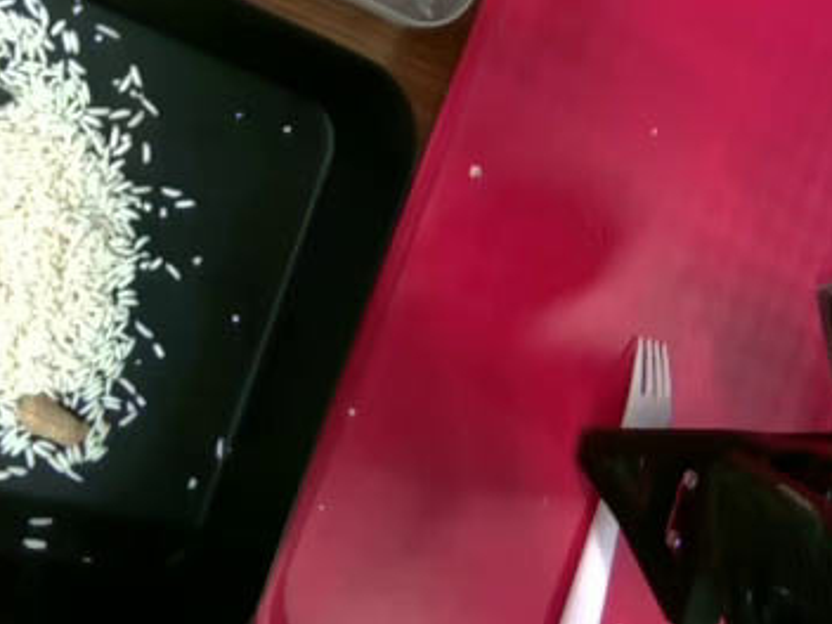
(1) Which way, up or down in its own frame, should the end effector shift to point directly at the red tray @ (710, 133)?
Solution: Down
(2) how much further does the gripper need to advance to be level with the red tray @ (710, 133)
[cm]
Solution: ~24.3 cm
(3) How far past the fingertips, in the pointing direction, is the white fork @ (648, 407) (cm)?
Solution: ~19.0 cm
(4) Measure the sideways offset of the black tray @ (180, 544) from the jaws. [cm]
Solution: Left 5.2 cm
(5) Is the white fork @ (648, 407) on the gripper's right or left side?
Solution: Right
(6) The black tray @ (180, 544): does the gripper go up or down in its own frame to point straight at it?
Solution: Down
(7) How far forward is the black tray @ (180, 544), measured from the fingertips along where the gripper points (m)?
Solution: ~0.109 m
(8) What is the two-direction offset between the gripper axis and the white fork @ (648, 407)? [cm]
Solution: Right 13.4 cm; down 14.5 cm
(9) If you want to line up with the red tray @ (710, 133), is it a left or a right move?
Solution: Right
